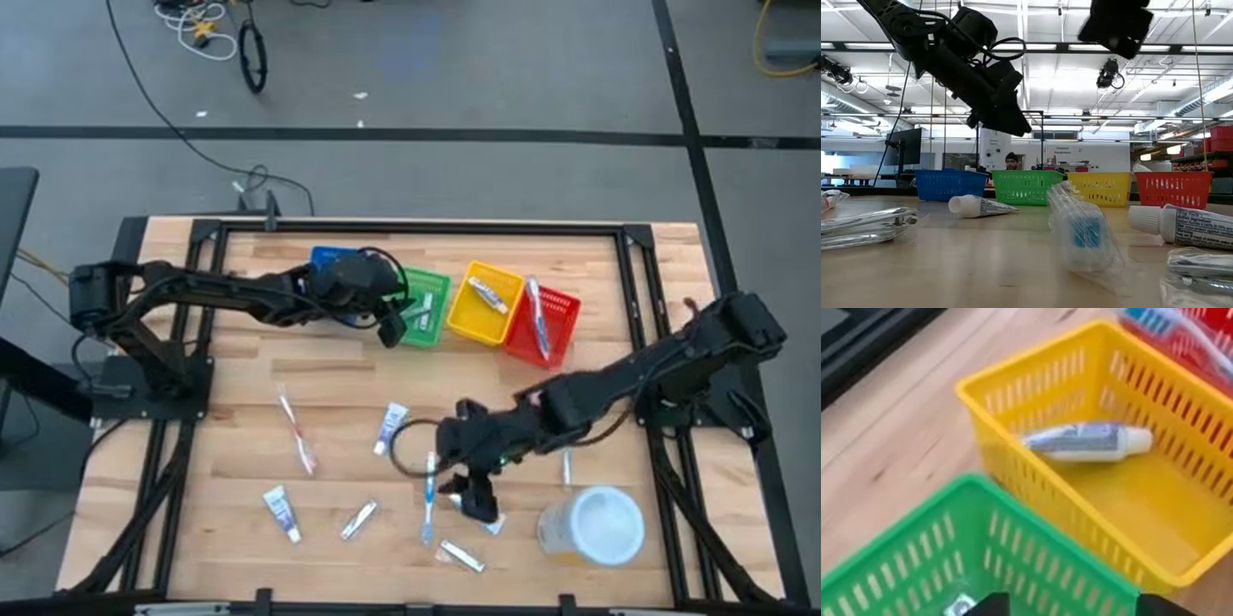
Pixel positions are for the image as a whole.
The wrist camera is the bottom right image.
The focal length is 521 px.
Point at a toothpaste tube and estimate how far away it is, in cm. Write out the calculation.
Pixel: (1091, 440)
Endpoints: (1086, 422), (1086, 463)
Size in pixels = 463 - 422 = 41 px
Actual size ~ 2.3 cm
Distance from the camera = focal length * actual size / size in pixels = 521 * 2.3 / 41 = 29.2 cm
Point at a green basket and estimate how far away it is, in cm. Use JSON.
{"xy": [888, 599], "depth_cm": 22.1}
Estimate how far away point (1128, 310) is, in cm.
29.6
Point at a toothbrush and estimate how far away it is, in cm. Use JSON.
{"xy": [1216, 355], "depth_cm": 30.0}
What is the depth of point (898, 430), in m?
0.323
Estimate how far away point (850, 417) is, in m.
0.327
